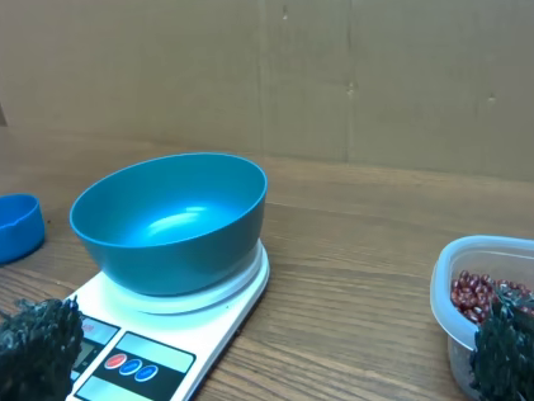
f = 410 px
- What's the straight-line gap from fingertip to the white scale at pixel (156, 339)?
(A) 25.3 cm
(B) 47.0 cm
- A
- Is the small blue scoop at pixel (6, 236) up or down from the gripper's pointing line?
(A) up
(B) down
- B
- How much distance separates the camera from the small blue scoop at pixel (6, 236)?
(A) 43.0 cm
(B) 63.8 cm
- A
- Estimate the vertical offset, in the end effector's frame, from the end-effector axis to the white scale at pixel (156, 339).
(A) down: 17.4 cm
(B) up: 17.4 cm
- A
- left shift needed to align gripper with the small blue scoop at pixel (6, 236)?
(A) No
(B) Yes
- B
